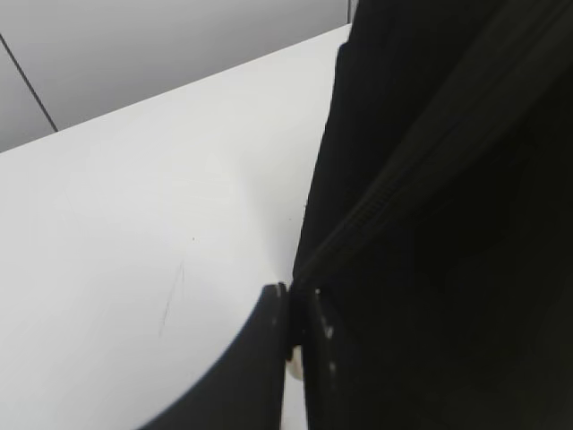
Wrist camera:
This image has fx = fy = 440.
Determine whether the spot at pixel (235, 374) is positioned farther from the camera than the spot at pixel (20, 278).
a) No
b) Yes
a)
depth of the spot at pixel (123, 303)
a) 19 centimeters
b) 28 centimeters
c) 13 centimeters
b)
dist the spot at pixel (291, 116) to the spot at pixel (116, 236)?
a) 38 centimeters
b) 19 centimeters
b)
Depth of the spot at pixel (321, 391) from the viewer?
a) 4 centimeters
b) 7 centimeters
b)
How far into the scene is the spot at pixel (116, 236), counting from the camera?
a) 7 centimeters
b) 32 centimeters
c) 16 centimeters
b)
